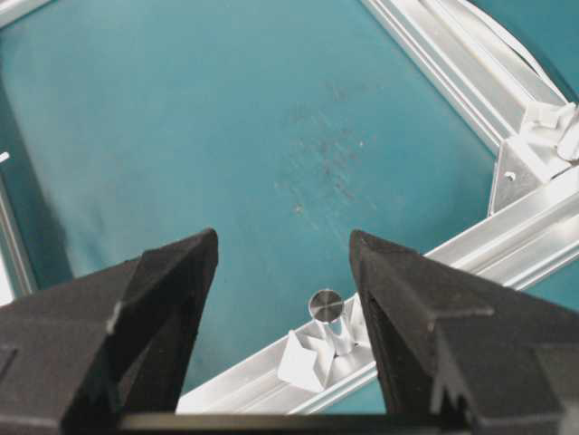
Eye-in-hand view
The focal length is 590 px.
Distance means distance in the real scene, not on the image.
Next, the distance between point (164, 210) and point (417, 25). About 16.9 centimetres
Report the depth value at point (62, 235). About 33.2 centimetres
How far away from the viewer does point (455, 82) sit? About 30.2 centimetres
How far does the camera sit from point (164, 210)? About 32.7 centimetres
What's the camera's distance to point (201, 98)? About 35.4 centimetres
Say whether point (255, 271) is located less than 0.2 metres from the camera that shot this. No
